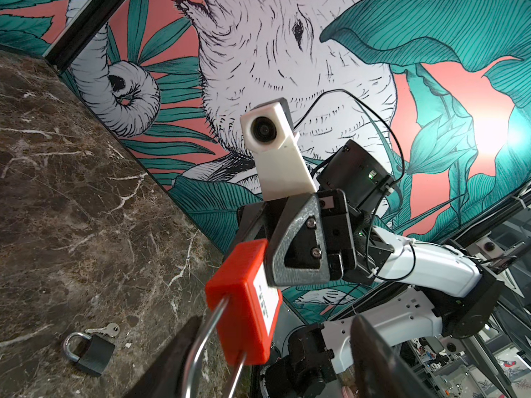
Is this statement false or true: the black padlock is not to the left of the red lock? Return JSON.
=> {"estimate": "false"}
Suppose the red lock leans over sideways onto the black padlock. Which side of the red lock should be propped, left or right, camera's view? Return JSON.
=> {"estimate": "left"}
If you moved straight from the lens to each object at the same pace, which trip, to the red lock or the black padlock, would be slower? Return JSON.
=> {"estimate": "the black padlock"}
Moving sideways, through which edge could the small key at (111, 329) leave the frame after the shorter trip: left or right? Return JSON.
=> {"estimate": "left"}
